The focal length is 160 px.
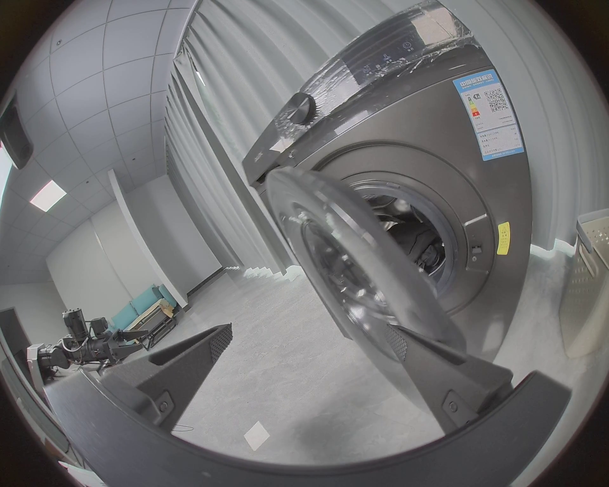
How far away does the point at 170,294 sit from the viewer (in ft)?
7.363

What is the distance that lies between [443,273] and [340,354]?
587 millimetres

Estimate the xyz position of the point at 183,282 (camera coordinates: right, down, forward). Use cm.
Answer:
(-263.4, 83.4, 300.2)

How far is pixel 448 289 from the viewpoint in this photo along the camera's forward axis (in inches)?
10.15

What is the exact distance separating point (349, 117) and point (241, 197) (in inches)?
51.81

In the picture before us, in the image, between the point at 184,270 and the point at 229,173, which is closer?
the point at 229,173

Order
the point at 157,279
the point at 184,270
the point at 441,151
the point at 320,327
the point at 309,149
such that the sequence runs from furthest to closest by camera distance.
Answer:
the point at 184,270
the point at 157,279
the point at 320,327
the point at 309,149
the point at 441,151

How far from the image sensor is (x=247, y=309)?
1.485 metres

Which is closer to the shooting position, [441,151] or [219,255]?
[441,151]

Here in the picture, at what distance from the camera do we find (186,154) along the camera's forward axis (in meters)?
1.594

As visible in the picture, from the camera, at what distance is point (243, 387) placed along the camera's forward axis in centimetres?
65.7

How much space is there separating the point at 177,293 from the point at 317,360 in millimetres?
2608

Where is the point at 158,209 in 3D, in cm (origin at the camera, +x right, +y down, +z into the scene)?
(-318.1, -74.5, 279.1)

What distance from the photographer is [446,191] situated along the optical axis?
19.2 centimetres

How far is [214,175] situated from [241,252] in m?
1.114

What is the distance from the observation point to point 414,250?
16.19 inches

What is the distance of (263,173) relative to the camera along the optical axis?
16.12 inches

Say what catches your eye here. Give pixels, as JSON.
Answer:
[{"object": "basket", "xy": [587, 286]}, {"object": "door", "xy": [342, 254]}]
